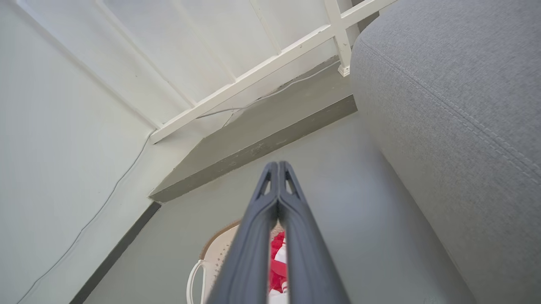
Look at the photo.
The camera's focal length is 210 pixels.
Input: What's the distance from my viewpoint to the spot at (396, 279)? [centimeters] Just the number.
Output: 38.7
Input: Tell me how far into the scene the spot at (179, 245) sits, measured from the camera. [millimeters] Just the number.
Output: 753
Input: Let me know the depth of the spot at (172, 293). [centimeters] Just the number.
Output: 63.3
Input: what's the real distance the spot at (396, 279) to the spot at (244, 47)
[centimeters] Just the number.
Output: 94.6
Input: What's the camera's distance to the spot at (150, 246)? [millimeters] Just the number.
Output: 835
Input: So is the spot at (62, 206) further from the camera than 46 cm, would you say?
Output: yes
